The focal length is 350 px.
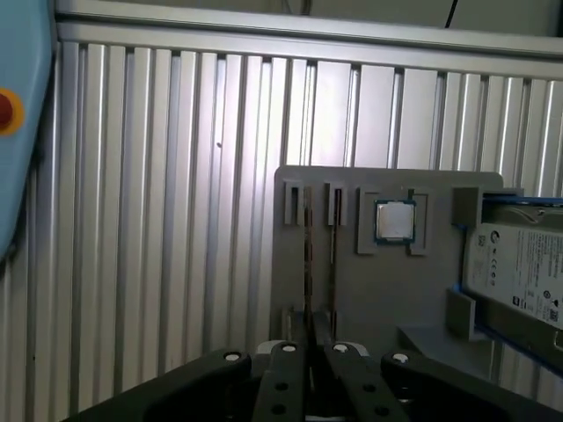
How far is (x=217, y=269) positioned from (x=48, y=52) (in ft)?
0.728

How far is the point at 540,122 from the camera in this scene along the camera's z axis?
31.5 centimetres

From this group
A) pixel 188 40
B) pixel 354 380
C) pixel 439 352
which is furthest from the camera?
pixel 188 40

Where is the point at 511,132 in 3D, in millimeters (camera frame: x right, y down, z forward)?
(210, -76, 314)

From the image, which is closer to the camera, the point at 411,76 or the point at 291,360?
the point at 291,360

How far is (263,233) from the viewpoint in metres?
0.312

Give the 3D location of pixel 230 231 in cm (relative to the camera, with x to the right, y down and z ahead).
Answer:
(-4.7, 1.5, 31.2)

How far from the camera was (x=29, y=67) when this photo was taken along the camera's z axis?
0.875 ft

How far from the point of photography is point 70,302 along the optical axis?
1.020ft

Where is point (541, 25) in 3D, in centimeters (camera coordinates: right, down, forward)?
(23.3, -17.0, 31.0)

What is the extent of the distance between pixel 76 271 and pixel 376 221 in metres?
0.270

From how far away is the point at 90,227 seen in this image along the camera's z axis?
30.8cm

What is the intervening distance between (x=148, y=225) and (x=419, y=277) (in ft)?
0.812

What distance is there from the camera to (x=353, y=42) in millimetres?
306

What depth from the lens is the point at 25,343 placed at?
31.2cm

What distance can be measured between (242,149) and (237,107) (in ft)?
0.122

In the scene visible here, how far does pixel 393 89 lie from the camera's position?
0.310 meters

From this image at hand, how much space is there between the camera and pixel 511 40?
12.07 inches

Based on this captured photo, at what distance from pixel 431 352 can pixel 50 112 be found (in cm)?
37.7

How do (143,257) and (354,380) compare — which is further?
(143,257)

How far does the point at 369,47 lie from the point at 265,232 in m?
0.187

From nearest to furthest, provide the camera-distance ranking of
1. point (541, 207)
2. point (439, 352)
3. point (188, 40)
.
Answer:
point (541, 207) → point (439, 352) → point (188, 40)

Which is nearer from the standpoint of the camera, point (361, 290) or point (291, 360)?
point (291, 360)
